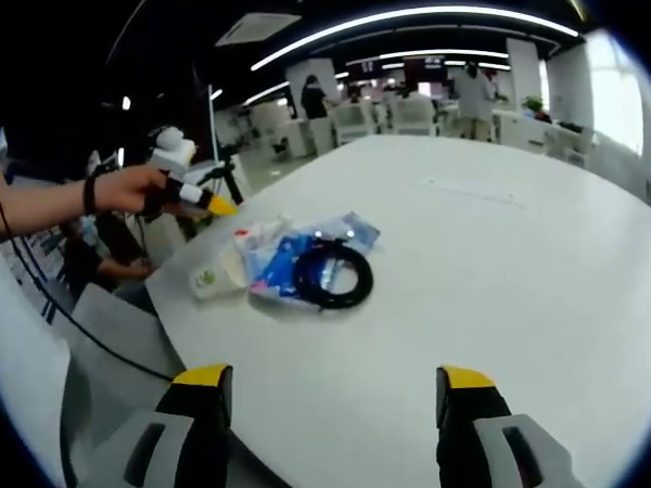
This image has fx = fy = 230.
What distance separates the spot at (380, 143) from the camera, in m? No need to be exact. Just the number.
0.91
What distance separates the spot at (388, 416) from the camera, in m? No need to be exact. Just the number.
0.16
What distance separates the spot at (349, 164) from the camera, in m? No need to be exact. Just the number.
0.75
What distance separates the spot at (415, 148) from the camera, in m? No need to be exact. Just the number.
0.77
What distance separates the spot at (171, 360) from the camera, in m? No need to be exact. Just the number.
0.28
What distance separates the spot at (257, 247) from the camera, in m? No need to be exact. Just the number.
0.40
